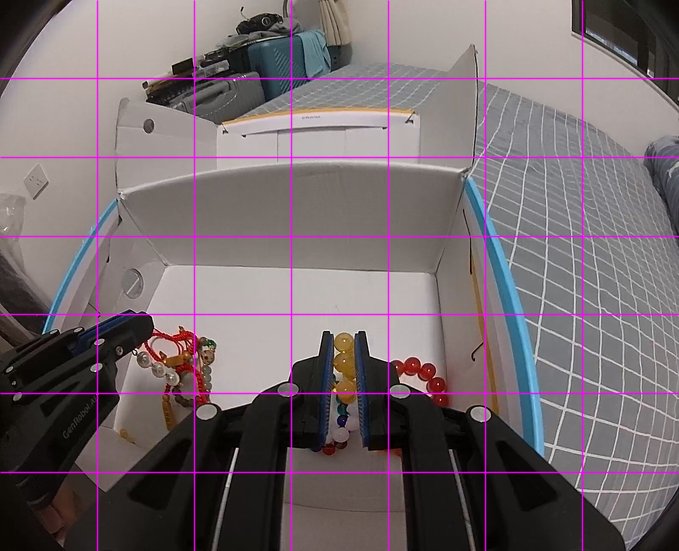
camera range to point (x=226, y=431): 6.1cm
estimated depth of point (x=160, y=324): 23.1cm
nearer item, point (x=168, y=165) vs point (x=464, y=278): Point (x=464, y=278)
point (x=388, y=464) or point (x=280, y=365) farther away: Point (x=280, y=365)
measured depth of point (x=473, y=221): 15.1cm
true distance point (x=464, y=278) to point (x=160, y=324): 29.8cm
